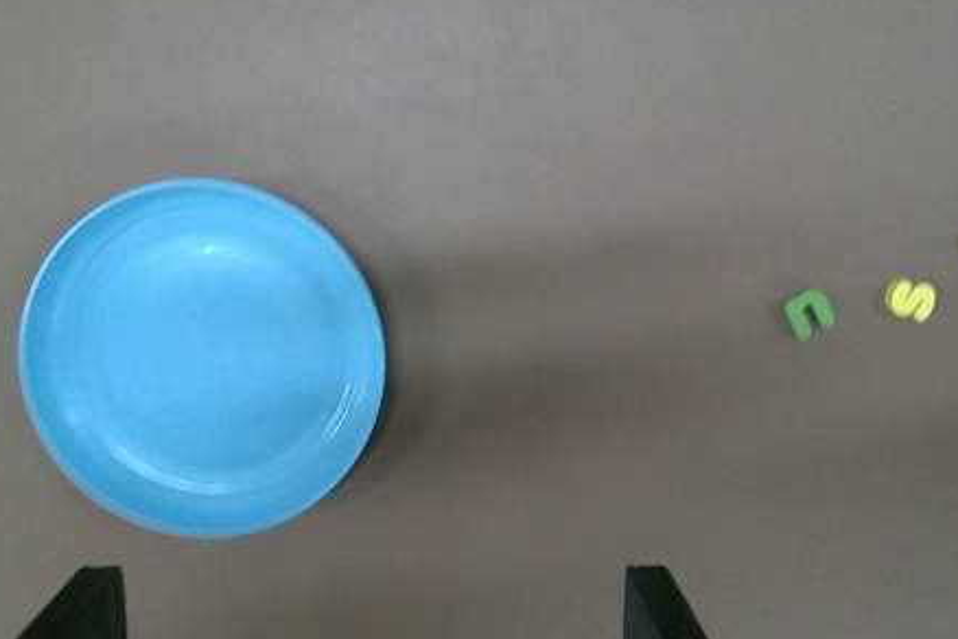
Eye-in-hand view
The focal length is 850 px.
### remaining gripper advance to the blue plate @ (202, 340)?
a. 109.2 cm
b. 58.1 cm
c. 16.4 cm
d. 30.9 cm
d. 30.9 cm

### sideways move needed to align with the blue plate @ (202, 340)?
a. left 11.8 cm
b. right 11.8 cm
a. left 11.8 cm

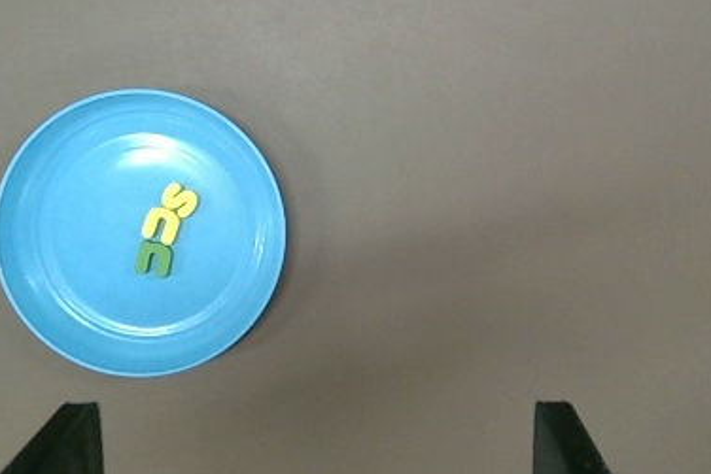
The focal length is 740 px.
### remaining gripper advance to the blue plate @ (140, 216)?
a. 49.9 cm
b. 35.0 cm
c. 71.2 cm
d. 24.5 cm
b. 35.0 cm

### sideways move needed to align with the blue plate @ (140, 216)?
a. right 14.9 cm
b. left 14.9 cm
b. left 14.9 cm

